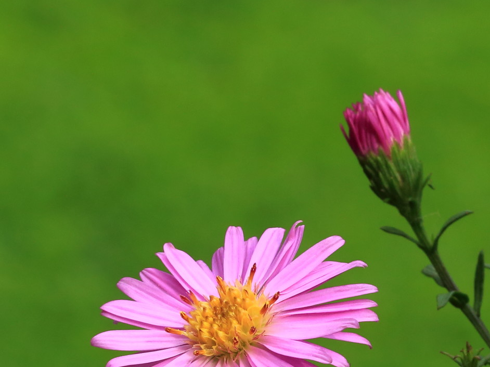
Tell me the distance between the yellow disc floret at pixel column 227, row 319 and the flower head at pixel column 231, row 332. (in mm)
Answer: Roughly 2 millimeters in a straight line.
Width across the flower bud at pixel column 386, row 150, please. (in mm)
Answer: About 7 millimeters across.
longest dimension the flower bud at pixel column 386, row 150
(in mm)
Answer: It comes to about 18 millimeters.
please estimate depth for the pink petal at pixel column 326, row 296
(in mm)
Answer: Around 139 millimeters.
